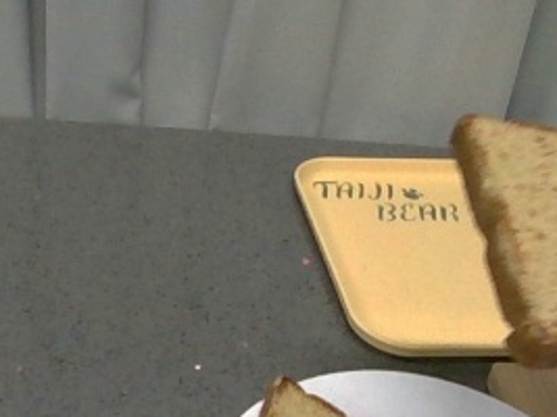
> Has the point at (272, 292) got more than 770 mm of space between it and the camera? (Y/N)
N
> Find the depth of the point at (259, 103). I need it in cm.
The depth is 72.3 cm.
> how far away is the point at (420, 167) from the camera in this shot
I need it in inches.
Depth: 28.2 in.
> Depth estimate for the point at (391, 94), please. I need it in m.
Roughly 0.734 m.
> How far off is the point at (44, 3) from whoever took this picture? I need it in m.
It's 0.666 m away.
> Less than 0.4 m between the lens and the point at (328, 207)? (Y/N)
N
